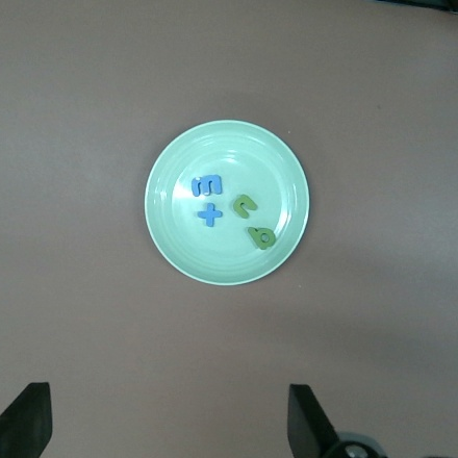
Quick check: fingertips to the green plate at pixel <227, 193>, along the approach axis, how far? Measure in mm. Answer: 358 millimeters
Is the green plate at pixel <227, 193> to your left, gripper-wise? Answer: No
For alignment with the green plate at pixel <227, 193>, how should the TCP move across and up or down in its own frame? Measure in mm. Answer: 51 millimeters right, then 109 millimeters up
